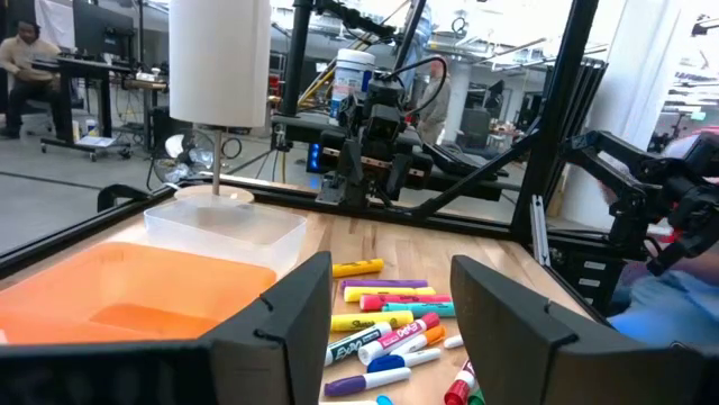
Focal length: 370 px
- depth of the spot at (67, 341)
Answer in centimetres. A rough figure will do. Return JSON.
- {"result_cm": 27}
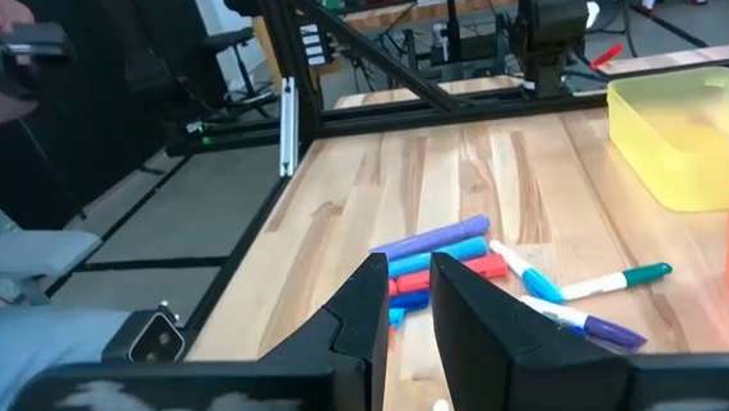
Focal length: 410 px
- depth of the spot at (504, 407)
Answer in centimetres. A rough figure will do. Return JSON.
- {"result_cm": 6}
